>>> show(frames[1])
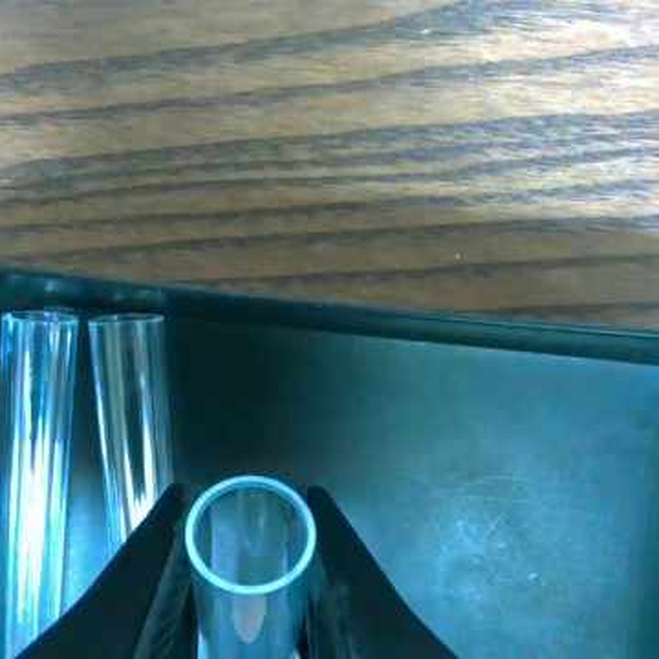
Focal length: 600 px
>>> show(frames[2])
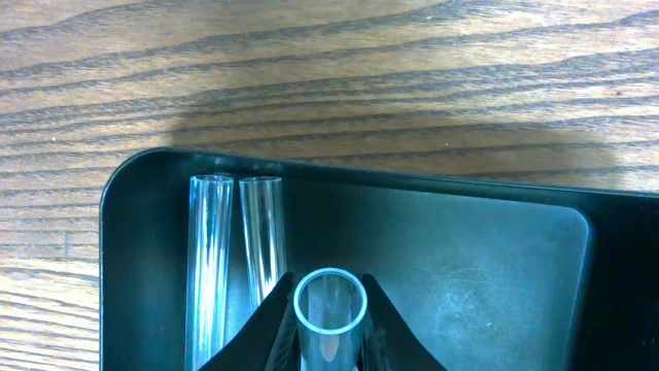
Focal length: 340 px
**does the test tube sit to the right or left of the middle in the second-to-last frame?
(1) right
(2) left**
(2) left

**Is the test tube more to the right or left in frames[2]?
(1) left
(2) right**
(1) left

